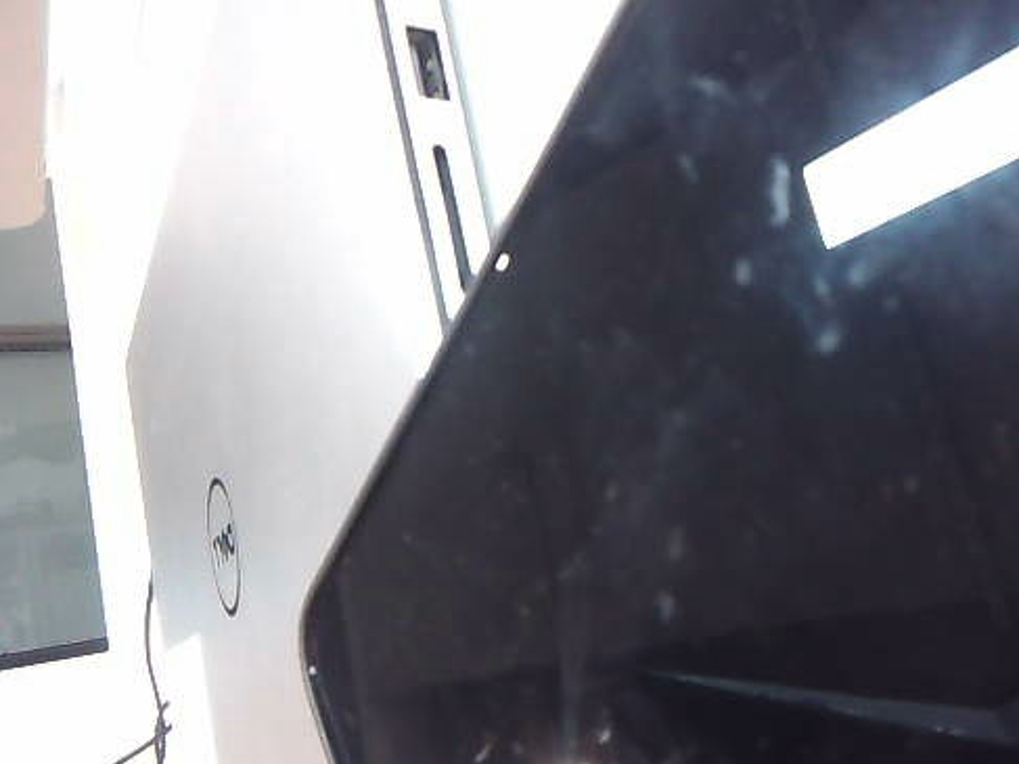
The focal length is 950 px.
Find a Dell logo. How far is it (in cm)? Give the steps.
Pixel: (220, 530)
Edges: (218, 480), (229, 613)
Size in the image = √((229 - 218)² + (613 - 480)²) = 133 px
Physical size ≈ 3.9 cm
Depth = focal length · physical size / size in the image = 950 · 3.9 / 133 = 27.9 cm
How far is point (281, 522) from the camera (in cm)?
22.0
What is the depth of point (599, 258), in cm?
9.8
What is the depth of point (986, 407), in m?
0.067
